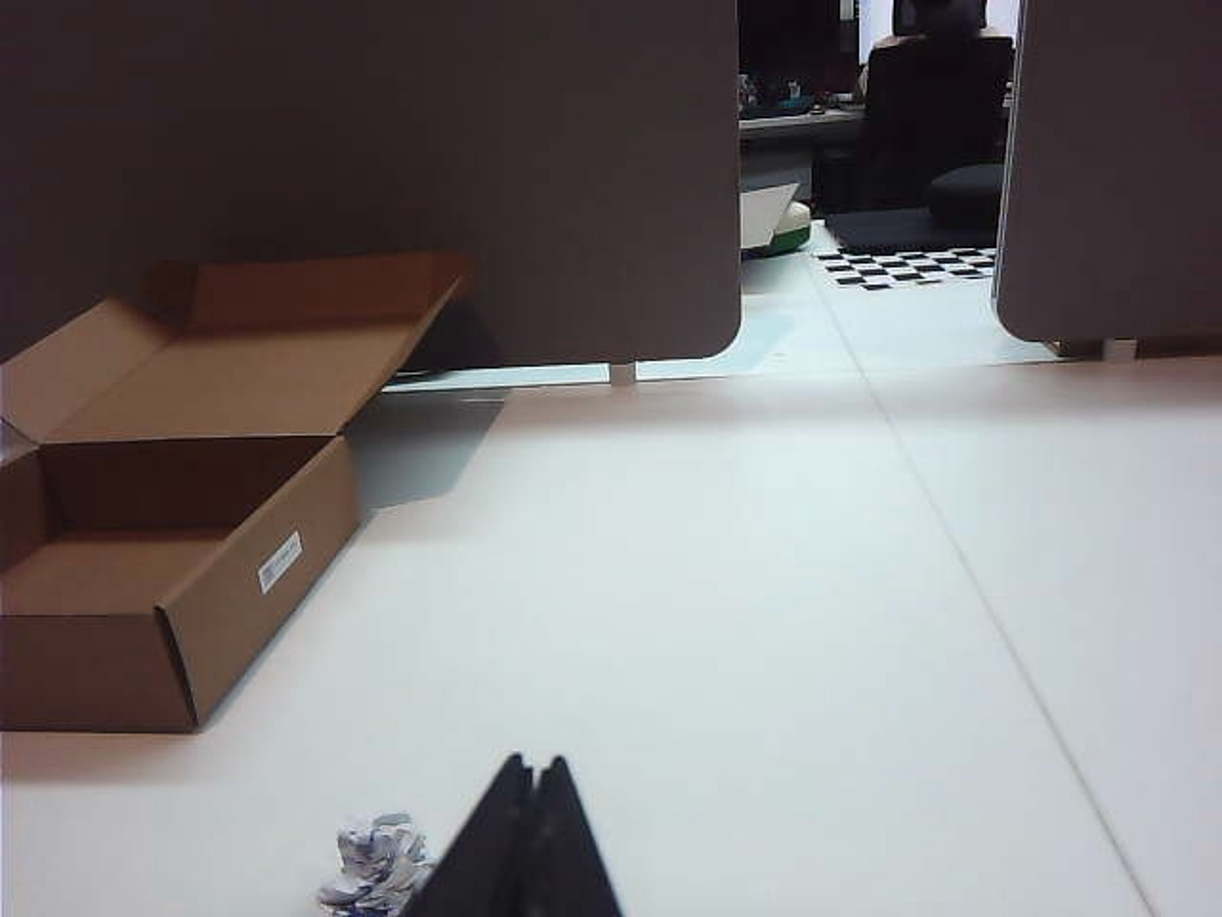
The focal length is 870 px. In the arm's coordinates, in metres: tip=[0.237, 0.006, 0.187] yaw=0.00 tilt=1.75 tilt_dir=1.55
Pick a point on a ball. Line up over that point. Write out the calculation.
Ball: pixel (377, 862)
Where the gripper would land: below the image
Error right in the image ≈ -0.087 m
Error up in the image ≈ 0.147 m
Image right, in the arm's axes = (cos(yaw), sin(yaw)) = (cos(0.00), sin(0.00)) = (1.000, 0.000)
Image up, in the arm's axes = (-sin(yaw), cos(yaw)) = (0.000, 1.000)
Move = error right · image right + error up · image up = -0.087 · (1.000, 0.000) + 0.147 · (0.000, 1.000) = (-0.087, 0.147) m
New position = tip + move = (0.237, 0.006) + (-0.087, 0.147) = (0.150, 0.153) m
Length of the move = √((-0.087)² + 0.147²) = 0.171 m
Lined up already (within 0.02 m)? 0.171 ≥ 0.02, so no
